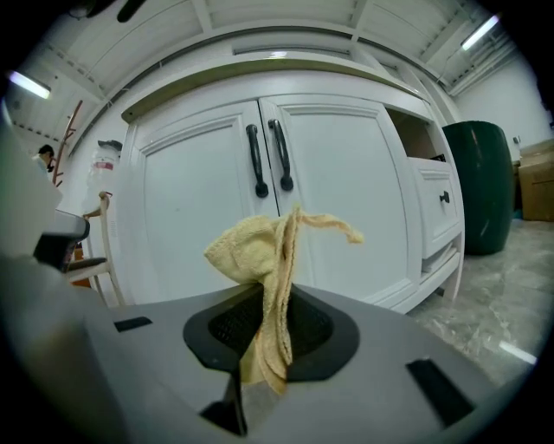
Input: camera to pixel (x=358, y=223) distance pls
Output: 198 millimeters from the camera.
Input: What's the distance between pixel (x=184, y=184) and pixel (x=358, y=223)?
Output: The distance is about 300 millimeters.
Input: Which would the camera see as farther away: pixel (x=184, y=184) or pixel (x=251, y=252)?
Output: Pixel (x=184, y=184) is the more distant one.
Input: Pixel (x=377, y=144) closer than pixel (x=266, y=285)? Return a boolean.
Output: false
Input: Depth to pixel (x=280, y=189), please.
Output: Looks like 192 millimeters.
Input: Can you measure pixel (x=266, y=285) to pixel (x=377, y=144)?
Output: roughly 314 millimeters
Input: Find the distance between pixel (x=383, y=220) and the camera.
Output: Around 201 millimeters.
